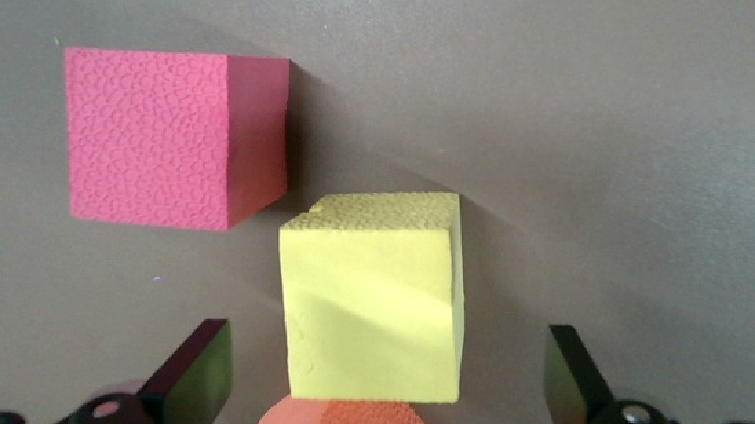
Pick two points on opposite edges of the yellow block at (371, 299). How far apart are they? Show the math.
Real size ≈ 7.8 cm
Edge pixels: (371, 194), (371, 399)
Apparent size = 399 - 194 = 205 px
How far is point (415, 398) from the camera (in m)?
0.184
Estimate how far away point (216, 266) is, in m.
0.251
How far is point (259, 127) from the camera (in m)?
0.206
